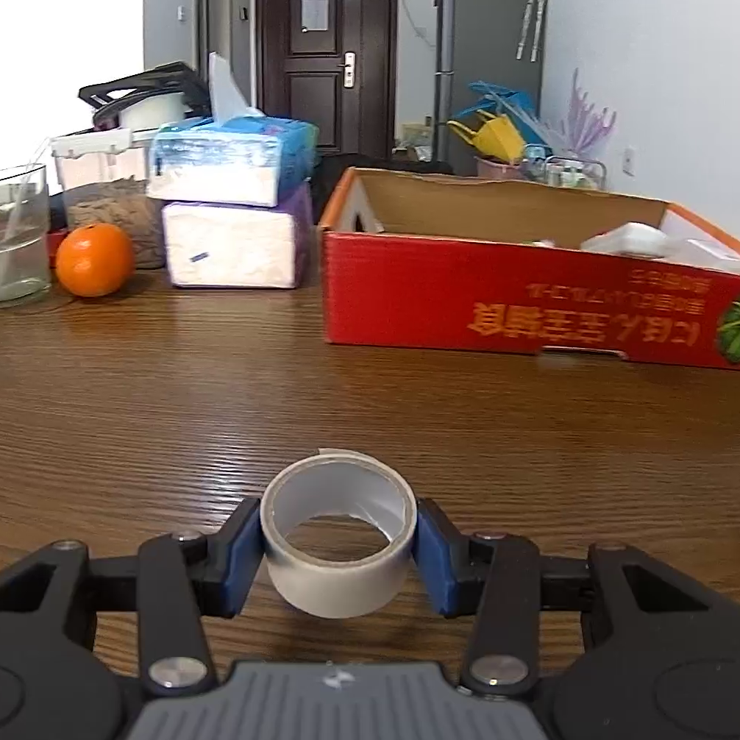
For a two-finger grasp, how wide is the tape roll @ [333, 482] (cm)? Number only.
3.8
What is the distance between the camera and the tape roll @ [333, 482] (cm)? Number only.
15.7
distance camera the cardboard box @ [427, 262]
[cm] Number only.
29.4
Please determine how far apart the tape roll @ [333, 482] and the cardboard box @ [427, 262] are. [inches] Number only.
6.8
